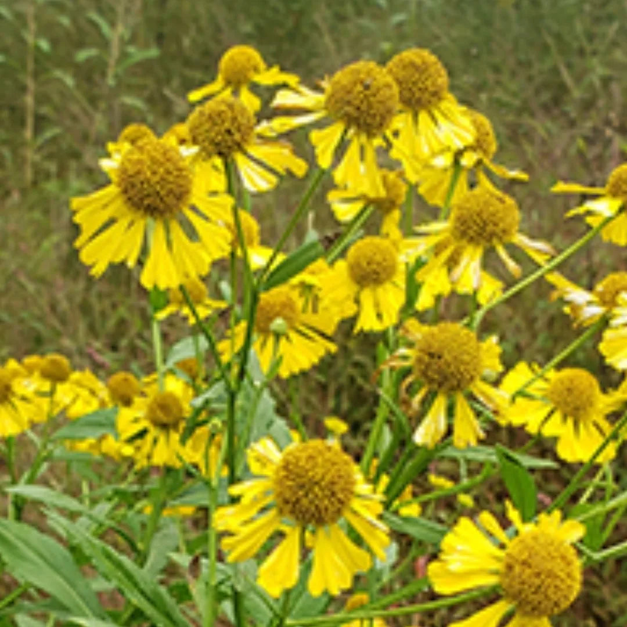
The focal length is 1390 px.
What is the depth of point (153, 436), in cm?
34.1
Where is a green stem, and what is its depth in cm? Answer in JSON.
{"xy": [541, 269], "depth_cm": 29.1}
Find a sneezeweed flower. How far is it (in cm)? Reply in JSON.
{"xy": [302, 510], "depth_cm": 26.1}
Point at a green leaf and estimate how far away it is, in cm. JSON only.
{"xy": [517, 482], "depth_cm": 26.7}
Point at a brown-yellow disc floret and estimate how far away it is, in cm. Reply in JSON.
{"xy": [314, 483], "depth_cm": 25.9}
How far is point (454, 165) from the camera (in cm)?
32.2
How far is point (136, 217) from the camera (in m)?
0.282
